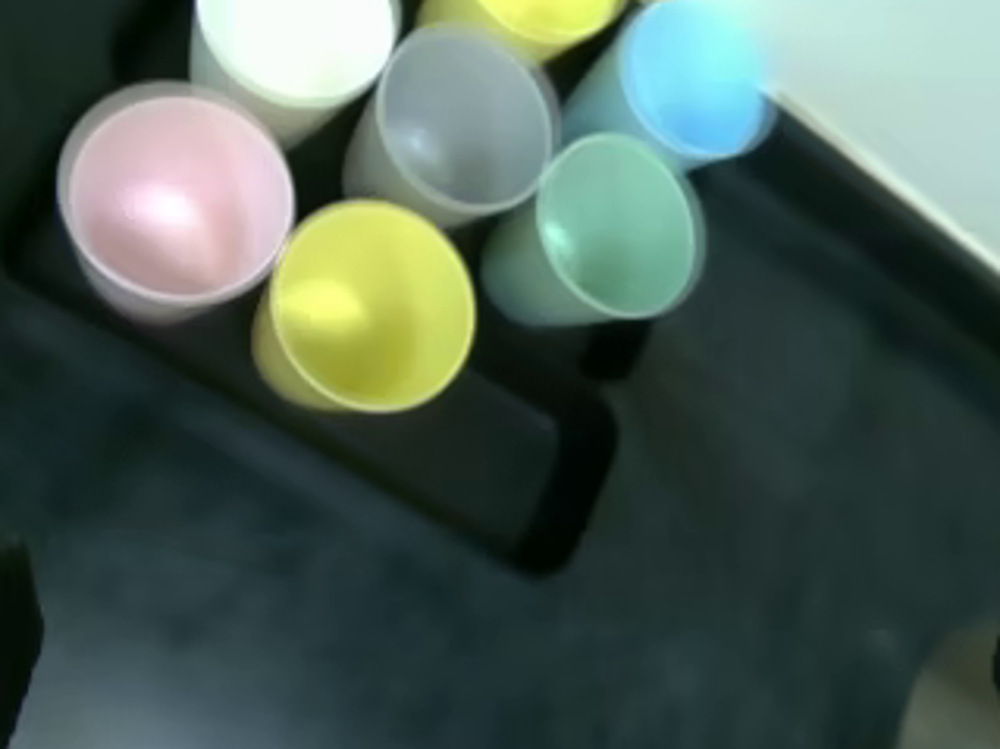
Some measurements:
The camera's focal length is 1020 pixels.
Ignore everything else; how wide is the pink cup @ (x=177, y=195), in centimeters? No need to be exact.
8 cm or so.
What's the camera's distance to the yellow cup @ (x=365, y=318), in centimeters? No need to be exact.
42 cm.
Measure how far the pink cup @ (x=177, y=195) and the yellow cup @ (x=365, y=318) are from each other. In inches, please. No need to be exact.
Best guess: 4 in.
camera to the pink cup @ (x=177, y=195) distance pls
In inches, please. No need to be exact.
15 in, roughly.
